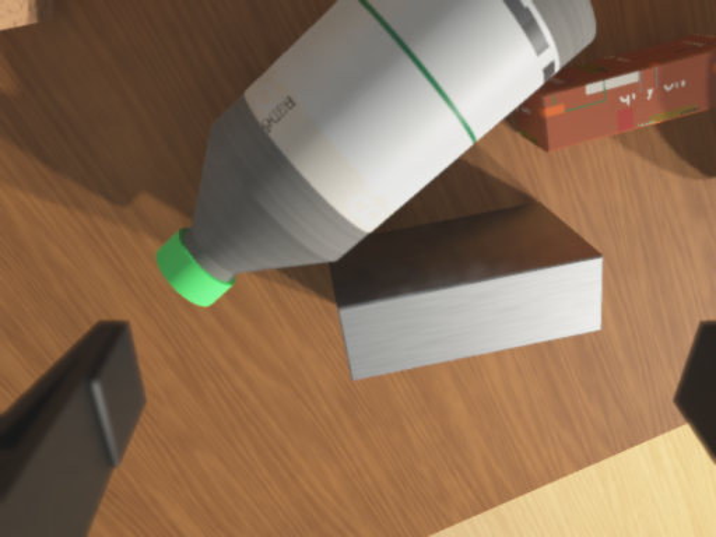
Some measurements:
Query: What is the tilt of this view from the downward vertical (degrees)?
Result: 26
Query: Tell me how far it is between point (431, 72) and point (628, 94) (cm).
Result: 9.7
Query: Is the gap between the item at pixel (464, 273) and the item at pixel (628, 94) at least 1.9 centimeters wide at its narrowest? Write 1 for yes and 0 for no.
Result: 1
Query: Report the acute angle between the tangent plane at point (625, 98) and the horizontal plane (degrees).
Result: 0
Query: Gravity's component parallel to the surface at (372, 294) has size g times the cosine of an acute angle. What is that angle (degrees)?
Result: 1
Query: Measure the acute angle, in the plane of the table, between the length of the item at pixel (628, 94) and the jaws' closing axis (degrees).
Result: 14
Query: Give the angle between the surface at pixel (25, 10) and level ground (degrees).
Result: 90
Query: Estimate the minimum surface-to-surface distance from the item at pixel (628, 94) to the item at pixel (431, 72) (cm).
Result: 0.8
